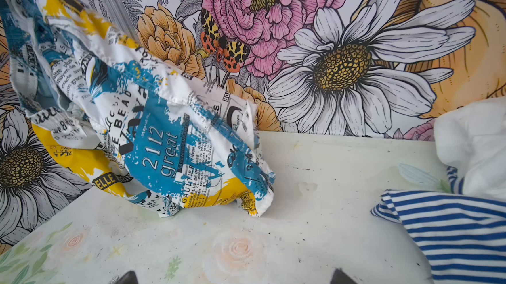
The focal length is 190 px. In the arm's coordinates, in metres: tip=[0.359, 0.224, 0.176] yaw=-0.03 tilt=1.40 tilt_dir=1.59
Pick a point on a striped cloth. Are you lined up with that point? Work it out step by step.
Striped cloth: pixel (460, 228)
Going straight down, the gripper lands: below the image
Offset right in the image ≈ 0.192 m
Offset up in the image ≈ 0.067 m
Image right, in the arm's axes = (cos(yaw), sin(yaw)) = (cos(-0.03), sin(-0.03)) = (1.000, -0.030)
Image up, in the arm's axes = (-sin(yaw), cos(yaw)) = (0.030, 1.000)
Move = offset right · image right + offset up · image up = 0.192 · (1.000, -0.030) + 0.067 · (0.030, 1.000) = (0.194, 0.061) m
New position = tip + move = (0.359, 0.224) + (0.194, 0.061) = (0.553, 0.285) m
Length of the move = √(0.194² + 0.061²) = 0.203 m
Lined up (within 0.02 m)? 0.203 ≥ 0.02, so no
